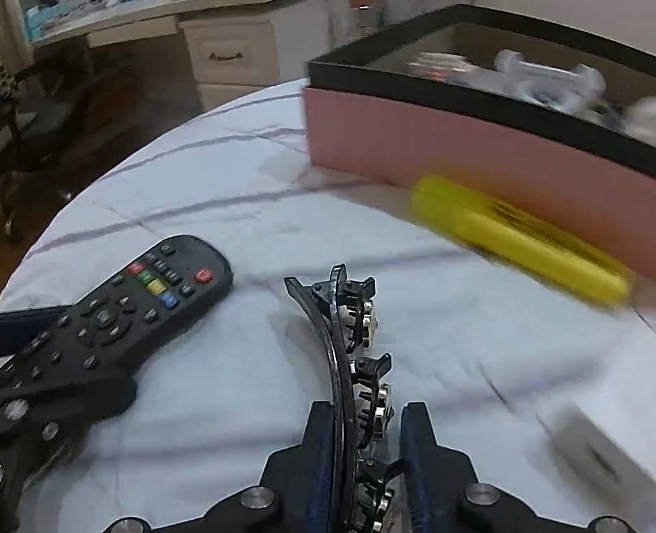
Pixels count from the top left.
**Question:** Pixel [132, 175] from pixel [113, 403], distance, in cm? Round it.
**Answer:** I get 17 centimeters.

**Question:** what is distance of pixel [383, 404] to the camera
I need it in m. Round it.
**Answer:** Looks like 0.11 meters.

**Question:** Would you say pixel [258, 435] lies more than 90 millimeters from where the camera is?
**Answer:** yes

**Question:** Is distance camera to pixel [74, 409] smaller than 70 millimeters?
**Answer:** no

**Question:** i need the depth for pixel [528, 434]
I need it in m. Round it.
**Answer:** 0.12 meters from the camera.

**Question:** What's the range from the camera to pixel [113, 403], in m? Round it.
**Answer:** The camera is 0.13 meters from pixel [113, 403].

